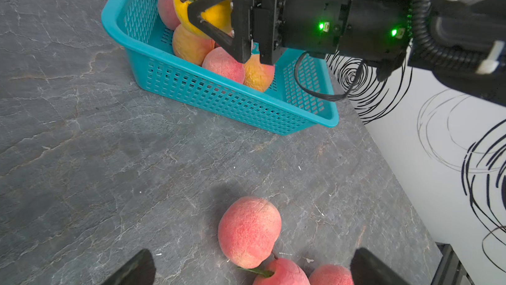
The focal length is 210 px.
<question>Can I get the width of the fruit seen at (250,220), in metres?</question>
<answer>approx. 0.067 metres</answer>
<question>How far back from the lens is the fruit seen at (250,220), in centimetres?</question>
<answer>approx. 23.9 centimetres</answer>
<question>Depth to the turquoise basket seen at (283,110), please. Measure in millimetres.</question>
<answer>approx. 323 millimetres</answer>
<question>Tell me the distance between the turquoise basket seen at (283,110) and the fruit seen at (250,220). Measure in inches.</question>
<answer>approx. 6.4 inches</answer>
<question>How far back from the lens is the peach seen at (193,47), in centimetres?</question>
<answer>approx. 33.9 centimetres</answer>
